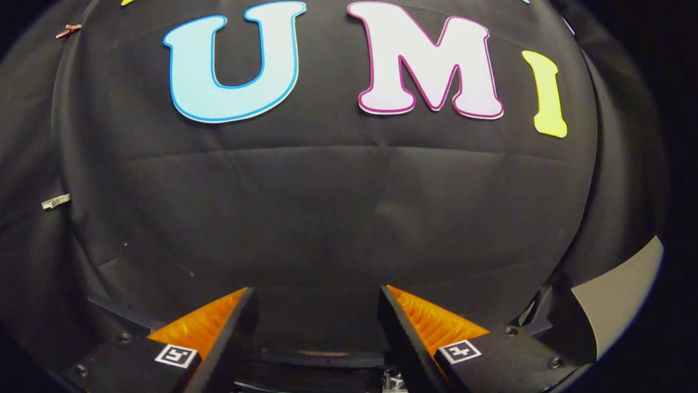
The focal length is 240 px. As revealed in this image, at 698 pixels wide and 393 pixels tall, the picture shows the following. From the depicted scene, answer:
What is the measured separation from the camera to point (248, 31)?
13.93 inches

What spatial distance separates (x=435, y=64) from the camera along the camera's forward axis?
41.6 centimetres

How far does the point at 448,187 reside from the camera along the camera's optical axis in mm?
505

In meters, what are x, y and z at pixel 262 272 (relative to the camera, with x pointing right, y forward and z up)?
(-0.201, 0.526, -0.207)

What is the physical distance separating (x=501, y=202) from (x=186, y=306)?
0.948 metres

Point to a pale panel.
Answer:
(619, 288)

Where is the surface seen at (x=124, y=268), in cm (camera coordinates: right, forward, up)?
(-70.4, 49.9, -26.5)

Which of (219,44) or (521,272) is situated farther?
(521,272)

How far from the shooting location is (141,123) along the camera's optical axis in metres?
0.378

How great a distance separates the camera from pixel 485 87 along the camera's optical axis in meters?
0.438

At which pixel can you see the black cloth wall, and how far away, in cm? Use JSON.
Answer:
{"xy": [313, 206], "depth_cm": 48.7}

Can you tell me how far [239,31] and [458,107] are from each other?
0.489m

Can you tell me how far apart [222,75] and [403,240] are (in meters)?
0.556

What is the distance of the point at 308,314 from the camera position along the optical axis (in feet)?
1.916

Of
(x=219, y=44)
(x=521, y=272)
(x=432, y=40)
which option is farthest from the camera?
(x=521, y=272)

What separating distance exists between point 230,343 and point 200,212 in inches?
18.43

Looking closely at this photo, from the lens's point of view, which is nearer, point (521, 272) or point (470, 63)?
point (470, 63)

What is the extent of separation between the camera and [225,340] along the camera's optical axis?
0.260ft

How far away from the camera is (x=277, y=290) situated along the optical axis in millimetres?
548
